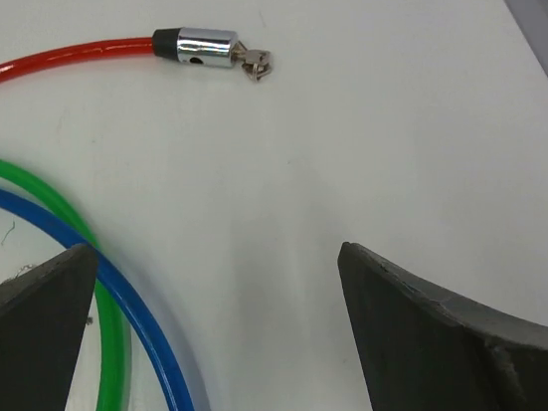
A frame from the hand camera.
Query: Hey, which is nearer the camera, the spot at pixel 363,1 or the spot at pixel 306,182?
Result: The spot at pixel 306,182
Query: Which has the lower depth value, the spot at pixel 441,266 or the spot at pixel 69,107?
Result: The spot at pixel 441,266
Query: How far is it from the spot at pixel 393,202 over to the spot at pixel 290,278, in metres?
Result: Approximately 0.077 m
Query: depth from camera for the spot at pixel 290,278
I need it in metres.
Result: Approximately 0.250 m
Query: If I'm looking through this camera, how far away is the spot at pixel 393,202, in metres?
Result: Approximately 0.267 m
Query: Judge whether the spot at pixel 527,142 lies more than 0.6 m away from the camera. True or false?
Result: False
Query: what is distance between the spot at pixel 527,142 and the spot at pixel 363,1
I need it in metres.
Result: Approximately 0.155 m
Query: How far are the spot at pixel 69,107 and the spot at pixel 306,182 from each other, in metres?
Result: Approximately 0.186 m
